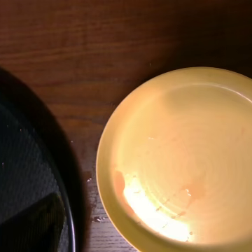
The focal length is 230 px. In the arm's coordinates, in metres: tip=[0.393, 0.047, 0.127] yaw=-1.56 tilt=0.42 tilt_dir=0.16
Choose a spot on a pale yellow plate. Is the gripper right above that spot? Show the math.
Pale yellow plate: at (201, 157)
Spot straight below the gripper: (166, 158)
Error right in the image ≈ 0.036 m
Error up in the image ≈ 0.002 m
Image right, in the arm's axes = (cos(yaw), sin(yaw)) = (cos(-1.56), sin(-1.56)) = (0.011, -1.000)
Image up, in the arm's axes = (-sin(yaw), cos(yaw)) = (1.000, 0.011)
Move = error right · image right + error up · image up = 0.036 · (0.011, -1.000) + 0.002 · (1.000, 0.011) = (0.002, -0.036) m
New position = tip + move = (0.393, 0.047) + (0.002, -0.036) = (0.395, 0.011) m
Length of the move = √(0.002² + (-0.036)²) = 0.036 m
Lined up (within 0.02 m)? 0.036 ≥ 0.02, so no
